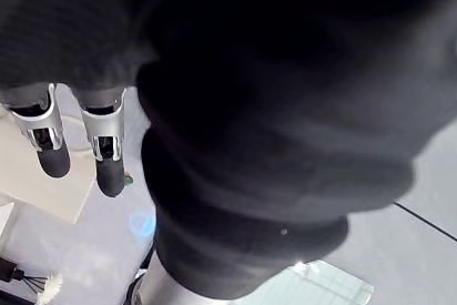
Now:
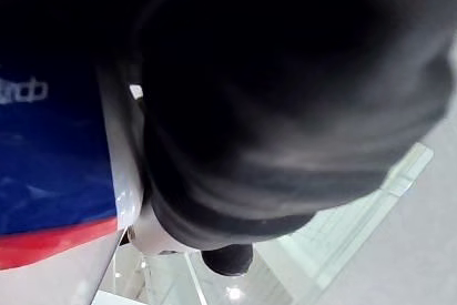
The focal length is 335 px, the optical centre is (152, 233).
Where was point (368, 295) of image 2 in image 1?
out of view
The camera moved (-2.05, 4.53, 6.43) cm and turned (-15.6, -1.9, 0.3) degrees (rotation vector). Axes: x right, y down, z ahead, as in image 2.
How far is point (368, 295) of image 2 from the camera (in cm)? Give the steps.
Match in image 1: out of view, so can't triangulate
Estimated depth ≈ 100.2 cm
